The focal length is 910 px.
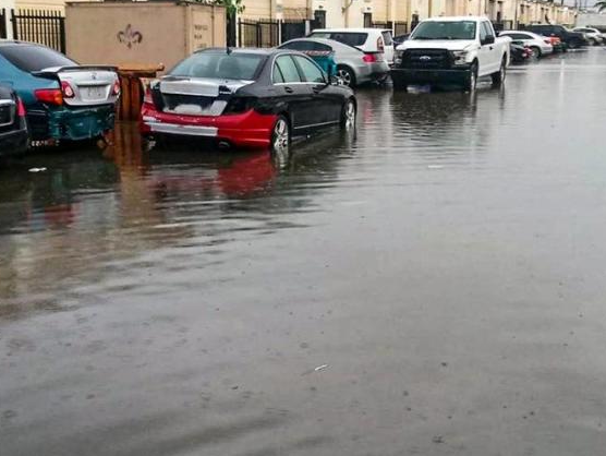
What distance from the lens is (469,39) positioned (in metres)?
24.8

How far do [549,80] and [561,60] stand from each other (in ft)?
58.7

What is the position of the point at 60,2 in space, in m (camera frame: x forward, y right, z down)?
(22.67, -6.10, -5.66)

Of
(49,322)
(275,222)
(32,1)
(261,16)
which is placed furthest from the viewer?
(261,16)

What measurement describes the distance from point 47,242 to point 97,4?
12.5 m

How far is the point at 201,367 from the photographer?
15.5 feet

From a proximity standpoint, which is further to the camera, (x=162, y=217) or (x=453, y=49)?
(x=453, y=49)

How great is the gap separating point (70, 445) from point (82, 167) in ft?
27.3

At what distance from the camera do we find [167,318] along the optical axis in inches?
217

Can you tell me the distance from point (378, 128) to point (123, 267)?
10.3 metres

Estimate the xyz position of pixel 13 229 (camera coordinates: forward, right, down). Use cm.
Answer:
(791, -255, 1)

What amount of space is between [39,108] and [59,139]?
0.51 m

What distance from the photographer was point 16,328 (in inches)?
208

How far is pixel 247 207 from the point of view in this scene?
893cm

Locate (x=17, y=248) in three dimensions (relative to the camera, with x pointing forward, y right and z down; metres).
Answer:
(7.21, -2.29, 0.16)

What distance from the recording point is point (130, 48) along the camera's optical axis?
18585 mm

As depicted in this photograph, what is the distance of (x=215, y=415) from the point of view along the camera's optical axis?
13.7 feet

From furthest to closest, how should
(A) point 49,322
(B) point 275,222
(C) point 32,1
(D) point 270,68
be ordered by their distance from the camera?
(C) point 32,1
(D) point 270,68
(B) point 275,222
(A) point 49,322

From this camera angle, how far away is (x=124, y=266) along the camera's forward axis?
264 inches

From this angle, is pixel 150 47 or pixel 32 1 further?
pixel 32 1

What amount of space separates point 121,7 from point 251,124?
7679 mm

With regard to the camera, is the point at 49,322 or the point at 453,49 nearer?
the point at 49,322

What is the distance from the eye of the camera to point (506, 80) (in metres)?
30.4
